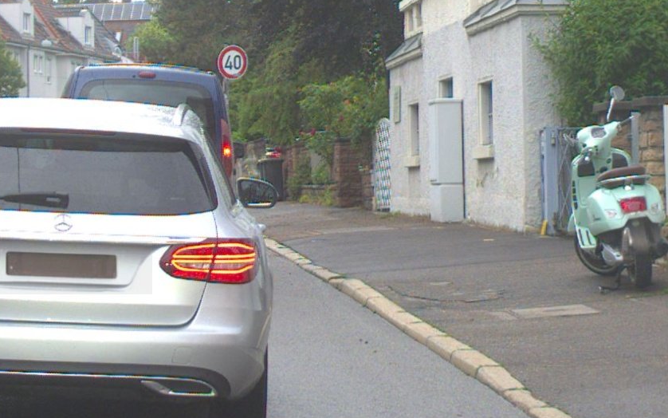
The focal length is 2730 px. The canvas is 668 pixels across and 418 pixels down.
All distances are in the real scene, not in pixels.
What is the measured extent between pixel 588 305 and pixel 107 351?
885cm

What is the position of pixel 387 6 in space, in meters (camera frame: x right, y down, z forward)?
(0.80, -3.00, 40.66)

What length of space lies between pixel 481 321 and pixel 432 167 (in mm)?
18504

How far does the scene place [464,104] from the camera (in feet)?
104

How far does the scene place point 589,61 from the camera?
27.8 m

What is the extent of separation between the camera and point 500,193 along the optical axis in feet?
101

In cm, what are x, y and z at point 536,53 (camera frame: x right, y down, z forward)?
(210, -161, 2846)

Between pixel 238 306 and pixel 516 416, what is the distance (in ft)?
8.67

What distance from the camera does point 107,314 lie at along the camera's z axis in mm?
10726

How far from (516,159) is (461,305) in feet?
32.7

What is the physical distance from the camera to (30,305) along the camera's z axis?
35.1ft

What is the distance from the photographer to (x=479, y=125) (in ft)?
104

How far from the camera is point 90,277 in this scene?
1078 cm

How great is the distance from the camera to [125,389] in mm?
10680

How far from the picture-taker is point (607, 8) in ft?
89.2

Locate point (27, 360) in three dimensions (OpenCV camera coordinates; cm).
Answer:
(-120, 59, 1069)
